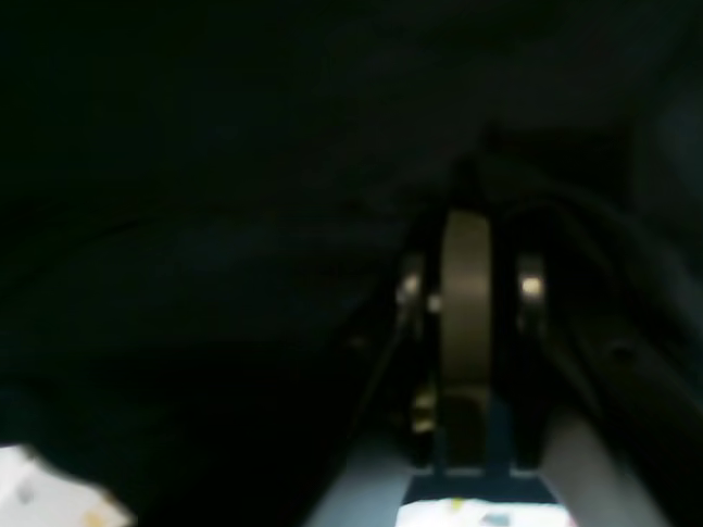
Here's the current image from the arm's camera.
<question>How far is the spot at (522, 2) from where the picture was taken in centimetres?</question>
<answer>12.5 centimetres</answer>
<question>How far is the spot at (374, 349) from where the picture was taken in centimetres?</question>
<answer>8.6 centimetres</answer>
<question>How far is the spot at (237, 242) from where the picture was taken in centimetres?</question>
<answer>16.0 centimetres</answer>
